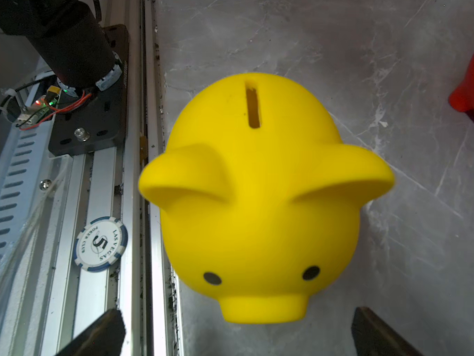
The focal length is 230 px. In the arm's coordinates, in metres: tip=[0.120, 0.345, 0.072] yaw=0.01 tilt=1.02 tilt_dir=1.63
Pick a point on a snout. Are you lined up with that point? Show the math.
Snout: at (263, 307)
Going straight down, the gripper lands at: (239, 321)
Gap right in the picture ≈ 0.009 m
Gap up in the picture ≈ 0.004 m
Picture right, in the arm's axes = (cos(yaw), sin(yaw)) = (cos(0.01), sin(0.01)) = (1.000, 0.010)
Picture up, in the arm's axes = (-sin(yaw), cos(yaw)) = (-0.010, 1.000)
Move = gap right × picture right + gap up × picture up = 0.009 × (1.000, 0.010) + 0.004 × (-0.010, 1.000) = (0.009, 0.004) m
Goal = tip + move = (0.120, 0.345) + (0.009, 0.004) = (0.129, 0.349) m
Length of the move = √(0.009² + 0.004²) = 0.010 m
Lined up (within 0.02 m)? 0.010 < 0.02, so yes
